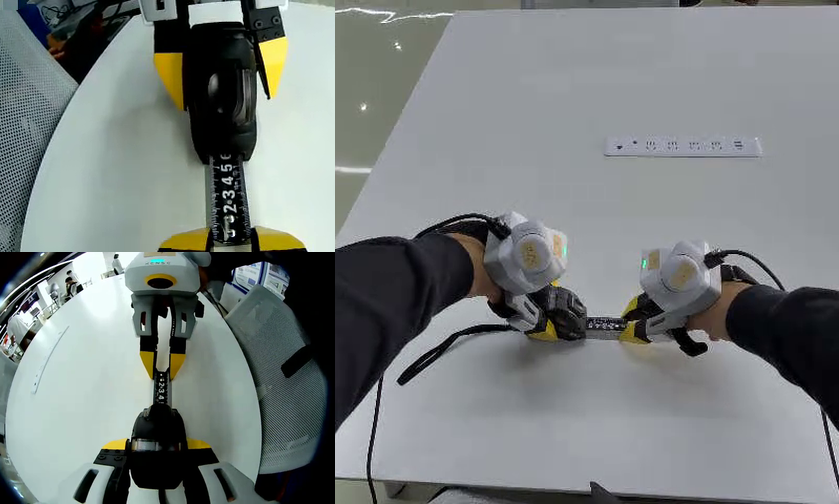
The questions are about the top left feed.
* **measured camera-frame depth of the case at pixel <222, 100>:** 11.6cm
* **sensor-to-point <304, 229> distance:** 10.2cm
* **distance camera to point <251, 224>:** 11.6cm
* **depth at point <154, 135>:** 18.9cm
